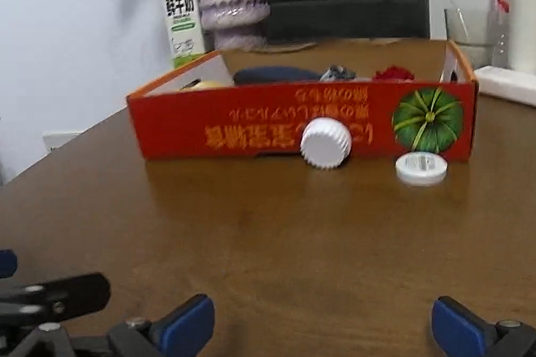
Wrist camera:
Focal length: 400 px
Q1. What camera-frame translation would place the flat white round lid @ x=421, y=169 exactly where the white ribbed bottle cap @ x=327, y=144 is (left/right, up/down, forward/back)?
A1. Left by 7.2 centimetres; up by 2.1 centimetres; forward by 1.7 centimetres

Q2. Would moving the white thermos @ x=530, y=10 left or right bring it to the horizontal centre of the image?
A2. Left

Q3. I need to know whether the flat white round lid @ x=421, y=169 is too wide for fingers that open to 6 centimetres. Is it?
A3. Nope

Q4. hey, quick one: if someone slid the flat white round lid @ x=421, y=169 over to the white thermos @ x=530, y=10, would it be getting closer to the camera or farther from it?
A4. Farther

Q5. can you tell me if the flat white round lid @ x=421, y=169 is down or up from the white thermos @ x=530, y=10 in the picture?
A5. Down

Q6. Fingers open to 3 centimetres. Is the white ribbed bottle cap @ x=327, y=144 narrow enough for them?
A6. Nope

